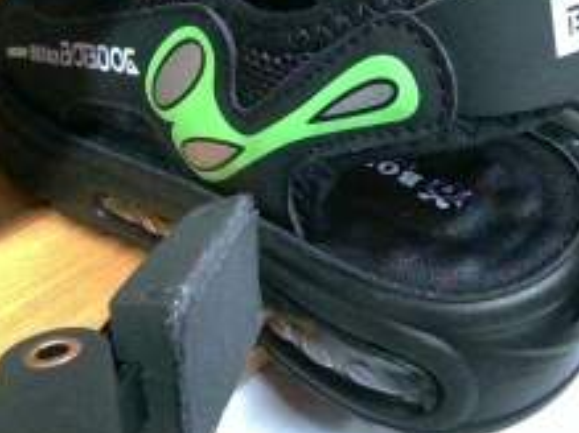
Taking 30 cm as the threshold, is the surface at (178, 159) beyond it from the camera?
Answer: no
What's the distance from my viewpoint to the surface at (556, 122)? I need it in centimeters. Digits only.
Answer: 12.5
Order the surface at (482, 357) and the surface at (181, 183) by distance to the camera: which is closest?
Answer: surface at (482, 357)
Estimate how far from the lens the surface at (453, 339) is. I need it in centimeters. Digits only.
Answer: 9.5
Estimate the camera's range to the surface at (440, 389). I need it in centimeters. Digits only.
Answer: 10.0
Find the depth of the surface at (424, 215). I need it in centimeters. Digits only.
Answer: 10.7
